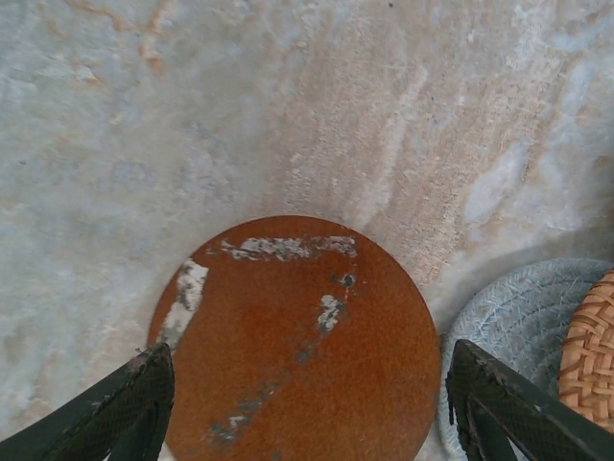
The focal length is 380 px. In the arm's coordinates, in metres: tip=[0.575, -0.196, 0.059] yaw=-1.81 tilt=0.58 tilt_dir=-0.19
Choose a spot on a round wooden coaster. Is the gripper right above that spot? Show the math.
Round wooden coaster: pixel (305, 359)
Spot straight below the gripper: (314, 334)
Error right in the image: about -0.004 m
Error up in the image: about -0.009 m
Image right, in the arm's axes = (cos(yaw), sin(yaw)) = (cos(-1.81), sin(-1.81)) = (-0.237, -0.972)
Image up, in the arm's axes = (-sin(yaw), cos(yaw)) = (0.972, -0.237)
Move = error right * image right + error up * image up = -0.004 * (-0.237, -0.972) + (-0.009) * (0.972, -0.237) = (-0.008, 0.006) m
New position = tip + move = (0.575, -0.196) + (-0.008, 0.006) = (0.567, -0.190) m
Distance to move = sqrt((-0.008)^2 + 0.006^2) = 0.010 m
Lined up (within 0.02 m)? 0.010 < 0.02, so yes
